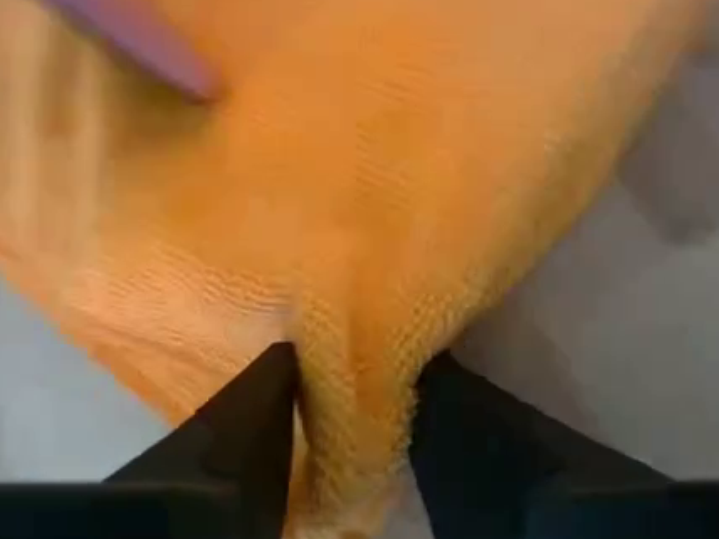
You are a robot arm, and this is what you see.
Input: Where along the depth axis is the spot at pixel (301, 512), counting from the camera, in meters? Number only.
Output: 0.102
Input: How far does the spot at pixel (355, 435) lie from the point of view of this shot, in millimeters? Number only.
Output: 96
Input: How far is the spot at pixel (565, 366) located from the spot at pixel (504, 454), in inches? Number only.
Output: 1.8
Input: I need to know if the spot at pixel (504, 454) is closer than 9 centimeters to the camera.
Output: Yep
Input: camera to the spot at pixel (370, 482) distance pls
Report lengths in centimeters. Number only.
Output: 9.8
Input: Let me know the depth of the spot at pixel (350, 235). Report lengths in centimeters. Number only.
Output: 10.8
